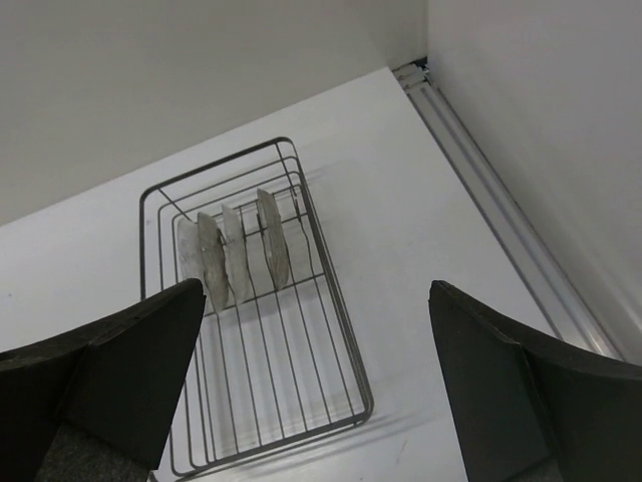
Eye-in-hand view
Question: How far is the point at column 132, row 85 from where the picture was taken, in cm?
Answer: 64.7 cm

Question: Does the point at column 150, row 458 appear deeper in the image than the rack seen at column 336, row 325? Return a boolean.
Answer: False

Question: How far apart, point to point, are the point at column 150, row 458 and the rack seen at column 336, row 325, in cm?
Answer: 43.7 cm

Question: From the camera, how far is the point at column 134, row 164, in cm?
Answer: 77.7 cm

